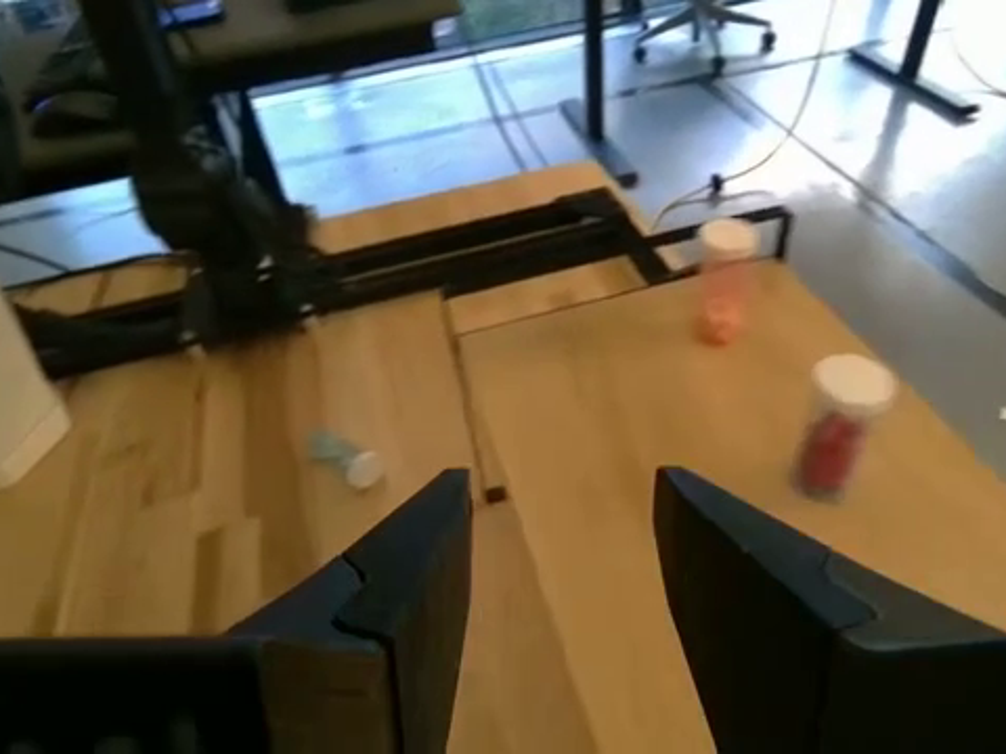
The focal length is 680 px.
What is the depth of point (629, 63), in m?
3.122
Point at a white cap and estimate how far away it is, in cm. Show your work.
Pixel: (858, 384)
Endpoints: (816, 386), (895, 386)
Apparent size = 895 - 816 = 79 px
Real size: about 2.8 cm
Distance = focal length * real size / apparent size = 680 * 2.8 / 79 = 24.1 cm
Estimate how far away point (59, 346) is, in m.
0.595
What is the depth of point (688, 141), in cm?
256.7
